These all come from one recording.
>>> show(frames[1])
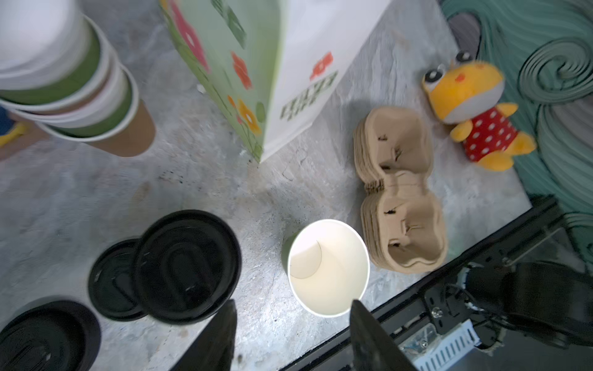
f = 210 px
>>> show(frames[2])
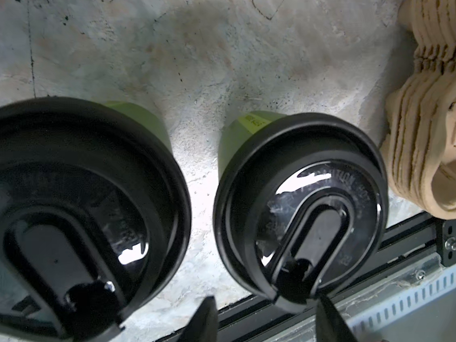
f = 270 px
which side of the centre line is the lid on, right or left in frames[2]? right
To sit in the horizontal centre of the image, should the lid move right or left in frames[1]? right
